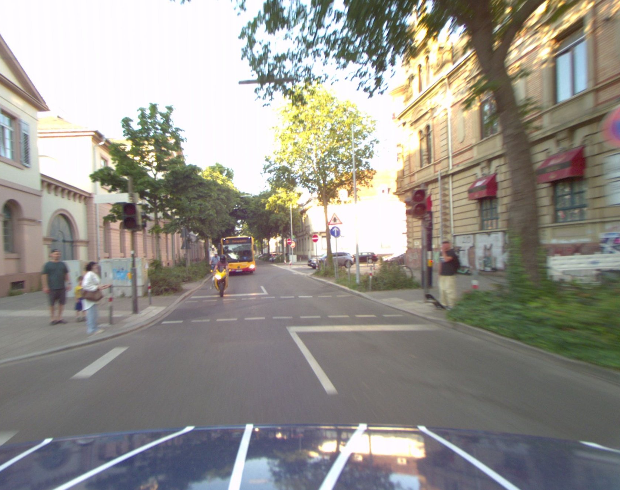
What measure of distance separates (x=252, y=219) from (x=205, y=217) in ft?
94.6

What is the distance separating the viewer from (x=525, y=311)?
6.34 metres

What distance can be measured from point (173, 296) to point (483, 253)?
44.5 feet

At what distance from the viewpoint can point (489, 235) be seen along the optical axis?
16.3m

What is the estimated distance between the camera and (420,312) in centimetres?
955

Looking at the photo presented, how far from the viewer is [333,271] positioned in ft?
65.2

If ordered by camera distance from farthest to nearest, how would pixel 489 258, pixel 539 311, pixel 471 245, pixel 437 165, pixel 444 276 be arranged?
pixel 437 165, pixel 471 245, pixel 489 258, pixel 444 276, pixel 539 311

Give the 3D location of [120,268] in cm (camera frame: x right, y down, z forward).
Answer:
(-728, 88, 1164)

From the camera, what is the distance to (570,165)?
12.0m

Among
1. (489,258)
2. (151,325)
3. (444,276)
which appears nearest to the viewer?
(151,325)

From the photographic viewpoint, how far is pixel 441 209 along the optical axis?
738 inches

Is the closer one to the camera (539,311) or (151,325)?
(539,311)

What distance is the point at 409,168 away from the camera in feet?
74.0

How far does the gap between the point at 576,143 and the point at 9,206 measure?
20.5 m

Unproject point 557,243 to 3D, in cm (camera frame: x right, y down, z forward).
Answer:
(807, -2, 1308)

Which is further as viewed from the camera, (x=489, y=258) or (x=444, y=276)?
(x=489, y=258)

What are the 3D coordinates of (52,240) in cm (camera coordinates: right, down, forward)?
(-1298, -26, 1479)

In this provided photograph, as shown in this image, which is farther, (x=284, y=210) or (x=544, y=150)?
(x=284, y=210)

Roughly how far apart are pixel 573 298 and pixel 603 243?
6.55 meters

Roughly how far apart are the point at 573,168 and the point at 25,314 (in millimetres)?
17363

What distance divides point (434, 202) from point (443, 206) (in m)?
1.12

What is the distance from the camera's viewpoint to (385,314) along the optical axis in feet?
31.4

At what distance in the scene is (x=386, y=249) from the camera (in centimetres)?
4886
